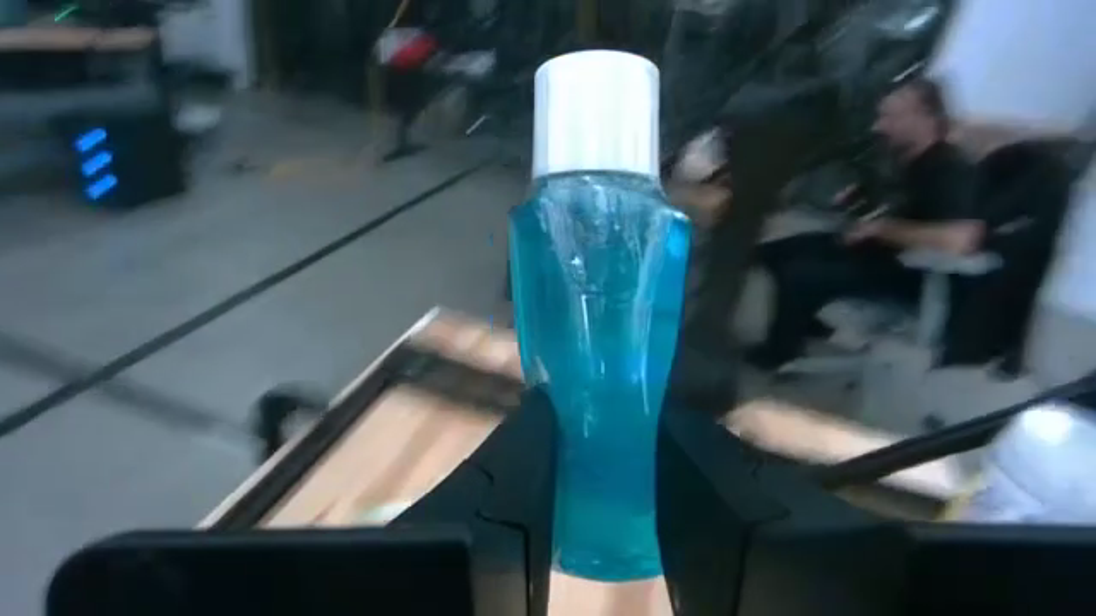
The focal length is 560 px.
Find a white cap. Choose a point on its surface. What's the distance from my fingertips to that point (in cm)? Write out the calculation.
Where the fingertips would meet: pixel (603, 410), depth ≈ 11.0 cm
White cap: pixel (596, 117), depth ≈ 9.7 cm
Ahead = object depth − fingertip depth = 9.7 − 11.0 = -1.3 cm
Right of the fingertips ≈ -0.2 cm
Down from the fingertips ≈ -5.3 cm
Total distance = √(ahead² + right² + down²) = √((-1.3)² + (-0.2)² + (-5.3)²) = 5.5 cm
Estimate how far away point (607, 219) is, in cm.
9.5
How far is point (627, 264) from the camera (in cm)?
9.5
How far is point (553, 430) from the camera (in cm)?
9.2
